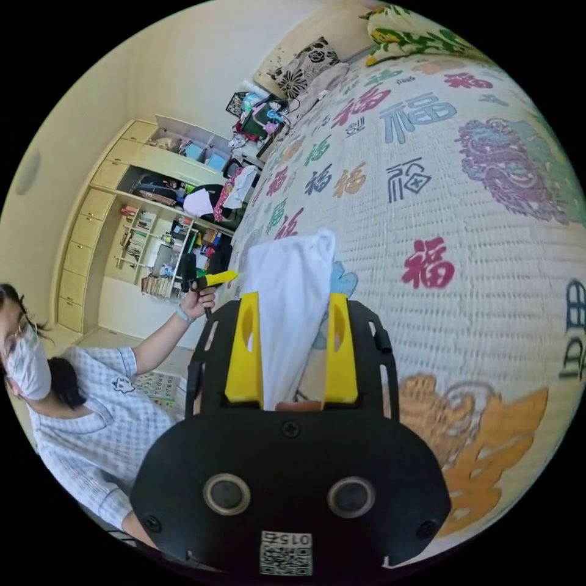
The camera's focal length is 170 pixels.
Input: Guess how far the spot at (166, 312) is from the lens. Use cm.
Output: Maybe 206.3 centimetres.
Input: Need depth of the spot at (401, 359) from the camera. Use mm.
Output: I'd say 102 millimetres.
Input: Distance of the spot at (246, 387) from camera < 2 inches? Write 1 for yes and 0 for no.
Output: 0
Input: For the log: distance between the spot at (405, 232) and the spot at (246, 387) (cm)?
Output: About 15.7 centimetres.
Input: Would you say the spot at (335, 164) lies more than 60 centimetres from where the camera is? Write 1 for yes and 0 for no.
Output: 0
